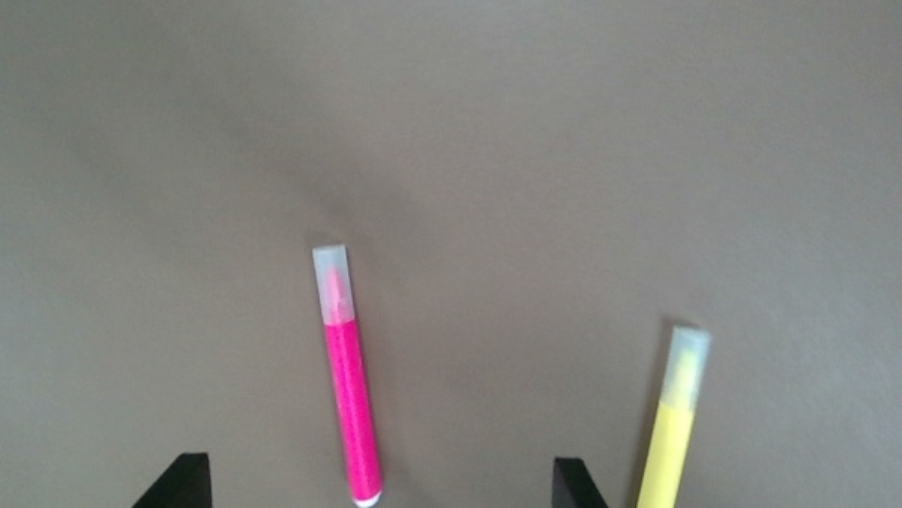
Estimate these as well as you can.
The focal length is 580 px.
With x set to the yellow pen at pixel (x=689, y=341)'s center column, would img[:, x:] contain the magenta pen at pixel (x=333, y=280)'s center?
A) yes B) no
=> B)
If arms enter from the left and right edges of the photo and the nearer arm always does the grasp, should the left arm take the yellow pen at pixel (x=689, y=341)?
A) no B) yes
=> A)
